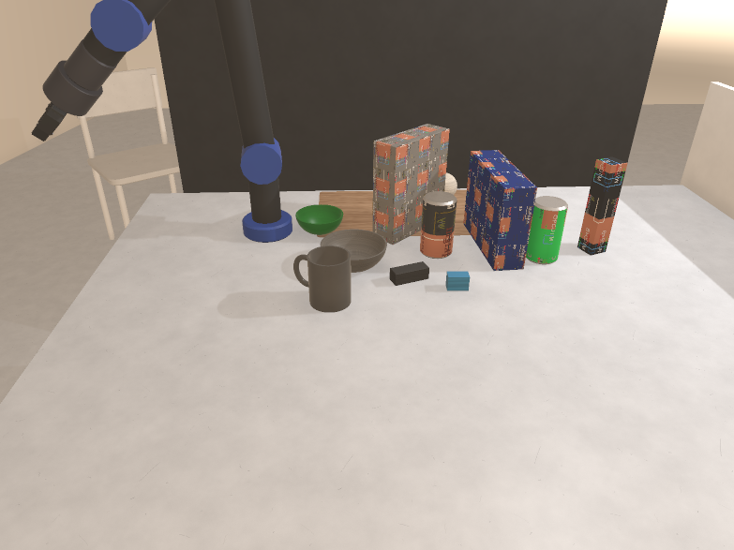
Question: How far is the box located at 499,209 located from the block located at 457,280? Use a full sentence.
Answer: Going straight from the box located at 499,209 to the block located at 457,280 covers 15.6 cm.

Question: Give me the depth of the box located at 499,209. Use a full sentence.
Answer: The distance from the camera to the box located at 499,209 is 104.1 cm.

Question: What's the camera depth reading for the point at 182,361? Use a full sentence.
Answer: The picture puts the point at 182,361 at a depth of 85.3 cm.

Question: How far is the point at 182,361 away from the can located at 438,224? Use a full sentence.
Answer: From the point at 182,361 to the can located at 438,224 it is 53.2 cm.

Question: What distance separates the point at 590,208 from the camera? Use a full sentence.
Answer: The point at 590,208 appears at a camera distance of 112.3 cm.

